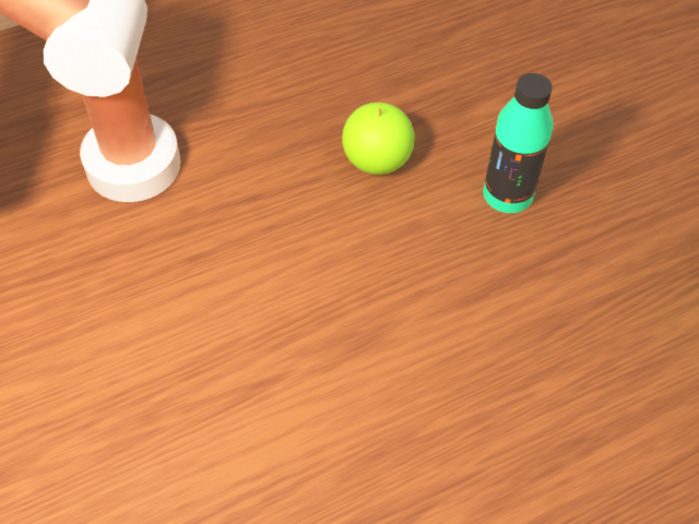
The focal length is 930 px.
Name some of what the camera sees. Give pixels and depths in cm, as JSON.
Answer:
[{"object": "bottle", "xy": [520, 145], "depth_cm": 81.8}]

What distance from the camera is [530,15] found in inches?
41.55

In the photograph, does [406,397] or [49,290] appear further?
[49,290]

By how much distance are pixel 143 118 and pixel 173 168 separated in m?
0.07

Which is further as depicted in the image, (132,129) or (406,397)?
(132,129)

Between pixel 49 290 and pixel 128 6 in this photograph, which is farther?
pixel 49 290

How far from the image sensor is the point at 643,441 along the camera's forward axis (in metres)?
0.77

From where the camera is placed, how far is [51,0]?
2.405 feet

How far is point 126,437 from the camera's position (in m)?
0.77

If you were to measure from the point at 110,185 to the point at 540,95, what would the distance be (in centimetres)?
40.0

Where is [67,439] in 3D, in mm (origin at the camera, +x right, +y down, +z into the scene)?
(-230, 145, 763)

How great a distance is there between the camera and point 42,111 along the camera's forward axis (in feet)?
3.17

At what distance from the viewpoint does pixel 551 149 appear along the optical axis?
0.94 metres

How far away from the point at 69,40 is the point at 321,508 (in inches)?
16.44

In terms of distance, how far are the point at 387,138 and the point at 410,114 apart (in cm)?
10.7

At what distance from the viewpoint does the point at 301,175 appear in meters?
0.92

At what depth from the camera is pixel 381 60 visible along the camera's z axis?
1.01 meters

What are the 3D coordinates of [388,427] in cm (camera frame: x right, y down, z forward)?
(3.2, 13.7, 77.2)
